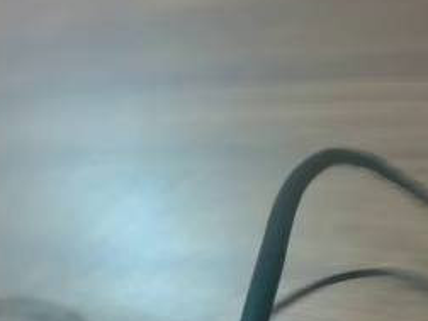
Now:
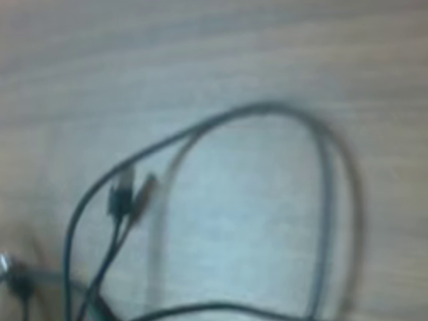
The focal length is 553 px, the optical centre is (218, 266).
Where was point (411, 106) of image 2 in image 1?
[275, 163]
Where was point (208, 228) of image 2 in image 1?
[110, 262]
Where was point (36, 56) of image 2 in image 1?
out of view
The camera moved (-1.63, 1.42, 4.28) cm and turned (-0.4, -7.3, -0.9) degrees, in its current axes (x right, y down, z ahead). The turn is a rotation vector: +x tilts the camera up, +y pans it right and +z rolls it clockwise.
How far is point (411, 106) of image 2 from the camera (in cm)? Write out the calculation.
In image 1: (275, 163)
Lens distortion: small
With the camera's turn undone = (275, 163) rotated by (0.4, 7.3, 0.9) degrees = (349, 158)
Disparity in x = 349 - 411 = -62 px
Pixels from centre = 349 - 218 = 131 px
Depth = (focal length * move right - pixels from centre * move ahead) / disparity = (553 * (-1.63) - 131 * 4.28) / (-62) = (-901.39 - 560.68) / (-62) = -1462.07 / (-62) = 23.6 cm
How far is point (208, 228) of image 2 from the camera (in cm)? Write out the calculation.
In image 1: (110, 262)
Lens distortion: small
With the camera's turn undone = (110, 262) rotated by (0.4, 7.3, 0.9) degrees = (182, 257)
Disparity in y = 257 - 228 = 29 px
Pixels from centre = 257 - 266 = -9 px
Depth = (focal length * move down - pixels from centre * move ahead) / disparity = (553 * 1.42 - (-9) * 4.28) / 29 = (785.26 - (-38.52)) / 29 = 823.78 / 29 = 28.4 cm
